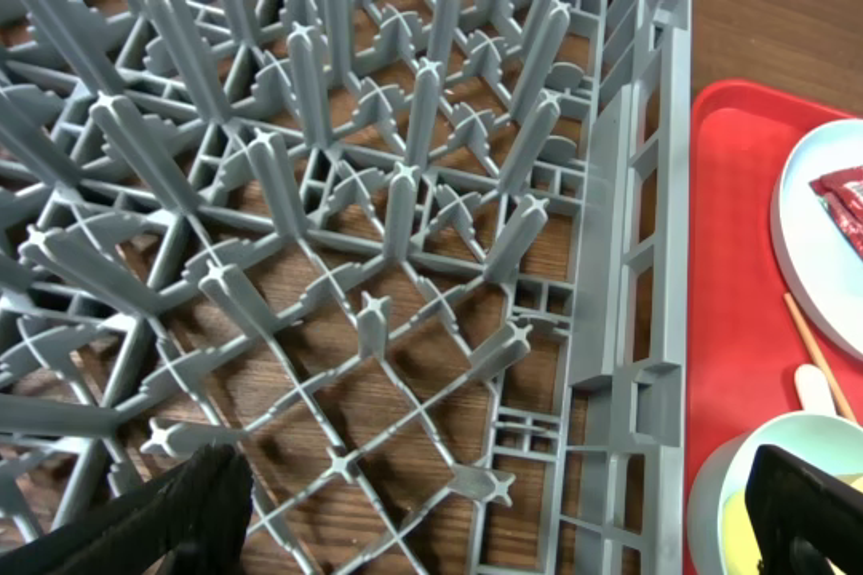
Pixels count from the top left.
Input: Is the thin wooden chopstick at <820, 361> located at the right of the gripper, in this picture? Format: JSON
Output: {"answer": true}
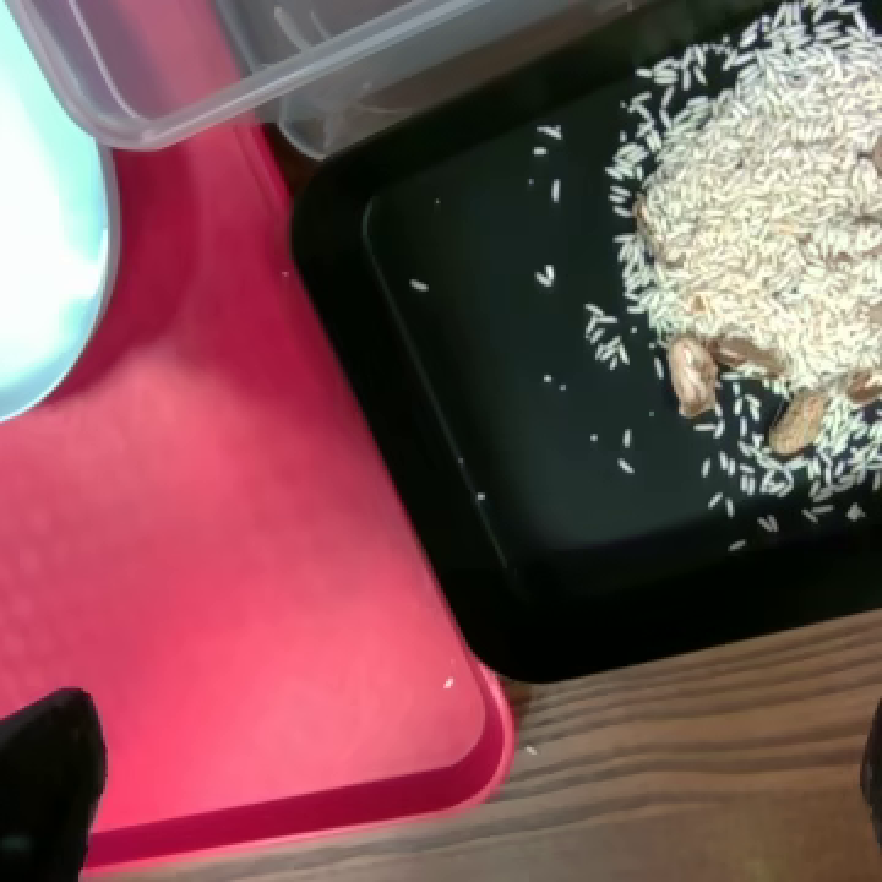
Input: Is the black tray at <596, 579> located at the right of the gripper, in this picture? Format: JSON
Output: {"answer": true}
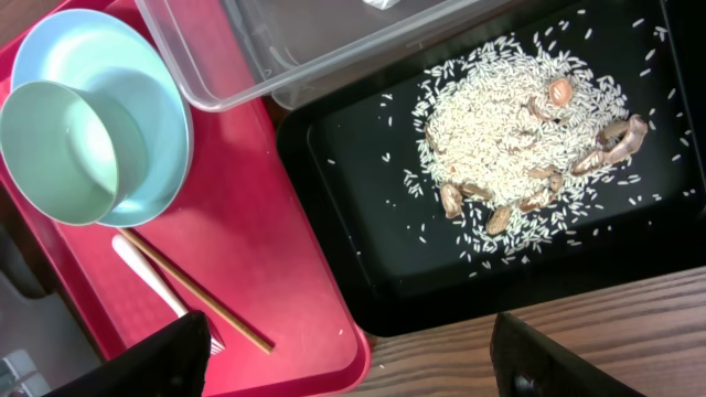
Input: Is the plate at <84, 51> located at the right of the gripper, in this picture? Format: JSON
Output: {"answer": false}
